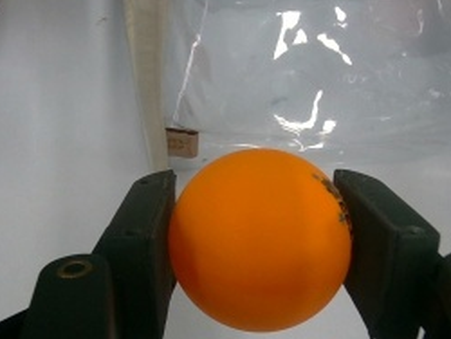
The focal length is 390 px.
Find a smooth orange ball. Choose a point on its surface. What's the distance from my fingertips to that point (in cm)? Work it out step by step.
Where the fingertips would meet: pixel (257, 233), depth ≈ 11.2 cm
Smooth orange ball: pixel (260, 242), depth ≈ 8.1 cm
Forward = object depth - fingertip depth = 8.1 - 11.2 = -3.1 cm
Right of the fingertips ≈ -0.2 cm
Down from the fingertips ≈ 0.0 cm
Total distance = sqrt(forward^2 + right^2 + down^2) = sqrt((-3.1)^2 + (-0.2)^2 + 0.0^2) = 3.1 cm
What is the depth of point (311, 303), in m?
0.085
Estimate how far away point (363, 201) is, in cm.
8.8
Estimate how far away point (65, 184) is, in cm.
26.3
